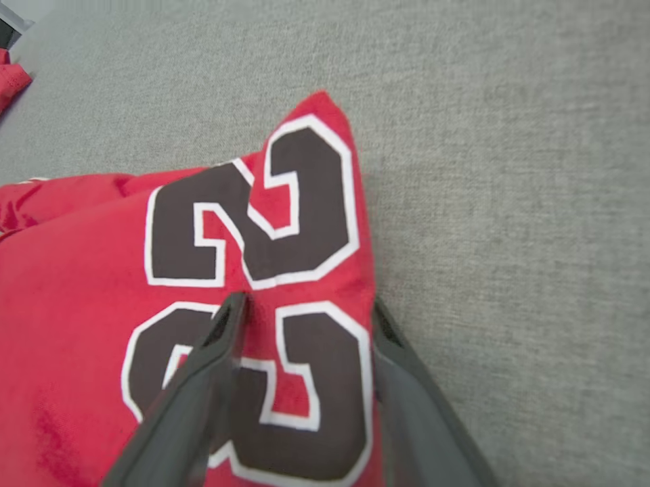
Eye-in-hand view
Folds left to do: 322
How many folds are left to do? There are 322 folds left to do.
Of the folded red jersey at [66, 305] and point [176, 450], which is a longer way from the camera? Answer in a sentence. The farther one is the folded red jersey at [66, 305].
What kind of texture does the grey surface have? A woven fabric texture
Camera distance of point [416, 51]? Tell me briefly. Maybe 5.0 inches.
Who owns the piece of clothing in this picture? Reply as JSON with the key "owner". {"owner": "can't tell from the photo"}
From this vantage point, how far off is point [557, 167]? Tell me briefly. 3.9 inches from the camera.
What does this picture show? A red jersey with black, white-edged numbers lies on a grey fabric surface, with the blurry dark fingers of a gripper in front of it.
